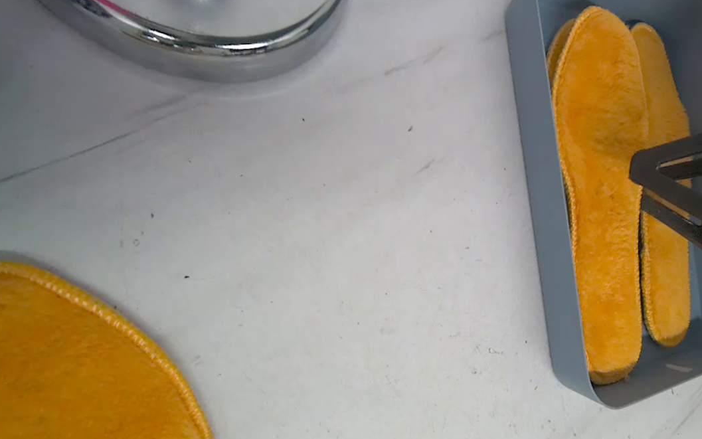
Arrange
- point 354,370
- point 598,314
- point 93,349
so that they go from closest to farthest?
point 93,349 < point 354,370 < point 598,314

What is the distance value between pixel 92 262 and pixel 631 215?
0.302m

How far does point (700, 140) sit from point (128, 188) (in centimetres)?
26.5

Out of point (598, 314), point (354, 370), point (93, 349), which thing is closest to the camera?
point (93, 349)

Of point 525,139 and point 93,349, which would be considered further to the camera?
point 525,139

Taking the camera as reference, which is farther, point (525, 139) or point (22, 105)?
point (525, 139)

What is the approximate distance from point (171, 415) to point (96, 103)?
12.4 cm

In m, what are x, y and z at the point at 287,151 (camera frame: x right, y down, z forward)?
(-0.028, -0.030, 0.246)

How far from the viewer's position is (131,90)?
231 millimetres

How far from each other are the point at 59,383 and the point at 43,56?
11.9 cm

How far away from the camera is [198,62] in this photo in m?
0.230

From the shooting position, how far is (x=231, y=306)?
226 mm

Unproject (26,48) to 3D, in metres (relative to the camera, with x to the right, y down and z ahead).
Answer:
(-0.117, -0.057, 0.222)

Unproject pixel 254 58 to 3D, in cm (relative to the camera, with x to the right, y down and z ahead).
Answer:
(-3.9, -6.7, 23.8)

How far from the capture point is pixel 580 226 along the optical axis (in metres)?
0.273

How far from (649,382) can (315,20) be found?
0.961 ft

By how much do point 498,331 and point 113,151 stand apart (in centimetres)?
20.7

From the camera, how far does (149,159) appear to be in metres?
0.229

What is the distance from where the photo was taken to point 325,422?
227mm

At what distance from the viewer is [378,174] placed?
0.257m

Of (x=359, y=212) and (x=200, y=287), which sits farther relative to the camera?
(x=359, y=212)

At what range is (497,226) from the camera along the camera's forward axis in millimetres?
272

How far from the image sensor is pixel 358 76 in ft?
0.865
